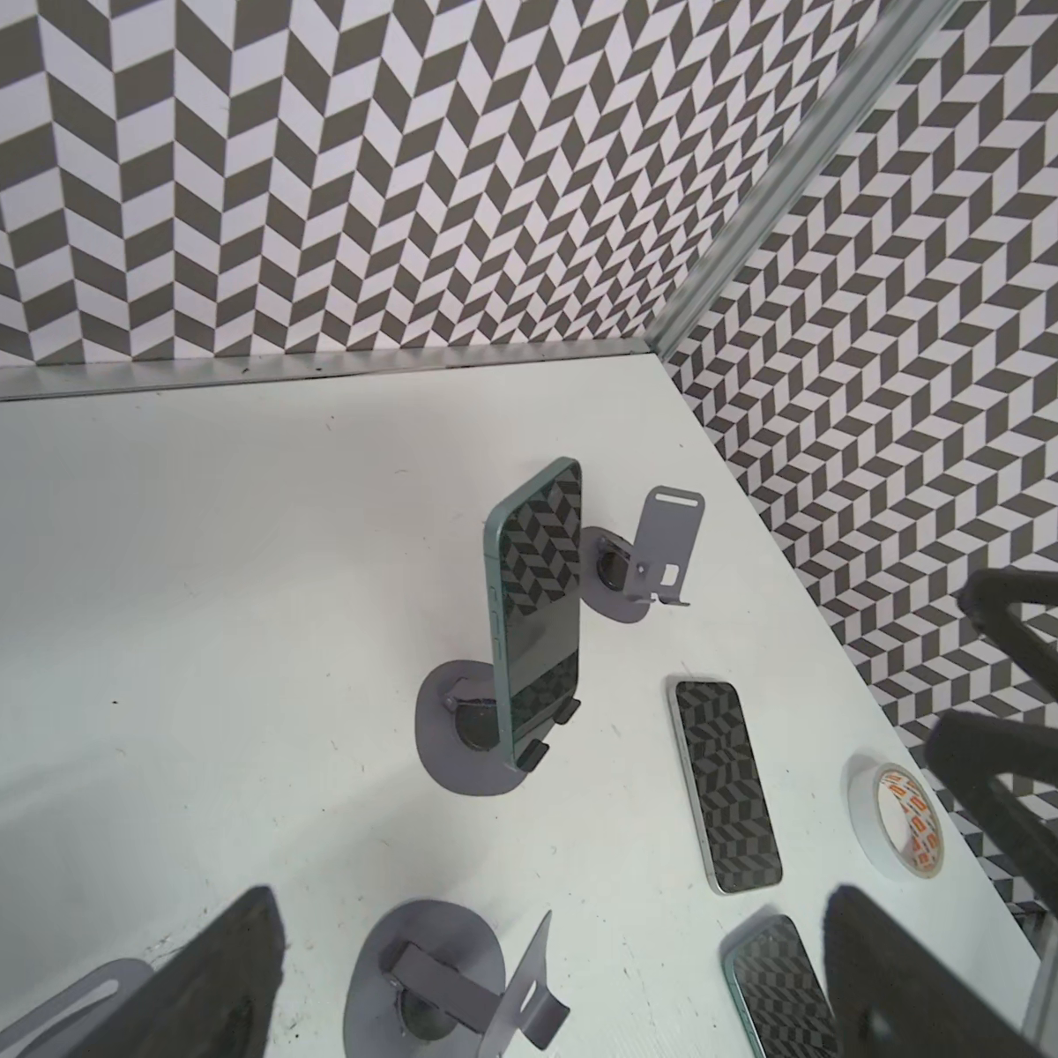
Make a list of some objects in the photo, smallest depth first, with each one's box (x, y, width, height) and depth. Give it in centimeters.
teal smartphone: [484, 458, 98, 313], 26.5 cm
gray phone stand: [343, 900, 227, 158], 28.2 cm
gray phone stand: [414, 659, 165, 137], 37.3 cm
black smartphone: [724, 916, 117, 142], 39.2 cm
black smartphone: [668, 679, 115, 215], 43.1 cm
gray phone stand: [580, 487, 125, 136], 45.5 cm
white tape roll: [847, 763, 98, 118], 52.7 cm

